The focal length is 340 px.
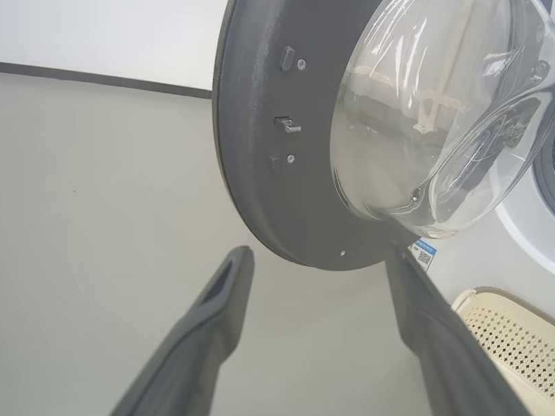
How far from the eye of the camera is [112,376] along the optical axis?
53.4 centimetres

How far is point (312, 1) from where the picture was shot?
0.668 ft

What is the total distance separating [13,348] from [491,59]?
2.429 feet

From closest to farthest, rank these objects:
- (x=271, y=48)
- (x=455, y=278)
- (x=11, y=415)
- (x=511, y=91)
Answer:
1. (x=271, y=48)
2. (x=511, y=91)
3. (x=11, y=415)
4. (x=455, y=278)

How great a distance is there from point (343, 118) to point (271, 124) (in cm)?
6.6

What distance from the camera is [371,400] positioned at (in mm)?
525

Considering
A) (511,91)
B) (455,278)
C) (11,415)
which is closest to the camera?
(511,91)

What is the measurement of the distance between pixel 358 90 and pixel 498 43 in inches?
5.42

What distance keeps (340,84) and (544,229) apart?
47.3cm

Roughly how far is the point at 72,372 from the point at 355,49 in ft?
1.930

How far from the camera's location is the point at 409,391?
1.759 feet

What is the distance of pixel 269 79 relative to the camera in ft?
0.714

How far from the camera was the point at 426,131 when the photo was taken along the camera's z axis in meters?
0.259

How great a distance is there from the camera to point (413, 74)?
242 mm

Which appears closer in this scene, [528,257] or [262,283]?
[528,257]

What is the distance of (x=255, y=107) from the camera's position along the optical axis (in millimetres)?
227

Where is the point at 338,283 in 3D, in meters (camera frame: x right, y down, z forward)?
(0.134, 0.167, 0.726)

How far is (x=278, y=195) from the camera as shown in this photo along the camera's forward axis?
0.280 metres

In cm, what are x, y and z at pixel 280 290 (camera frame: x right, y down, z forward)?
(0.9, 17.2, 70.3)

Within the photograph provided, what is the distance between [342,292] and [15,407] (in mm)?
542

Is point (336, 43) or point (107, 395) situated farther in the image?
point (107, 395)

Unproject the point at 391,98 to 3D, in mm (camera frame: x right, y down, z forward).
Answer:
(89, -86, 248)

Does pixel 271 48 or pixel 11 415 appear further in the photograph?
pixel 11 415
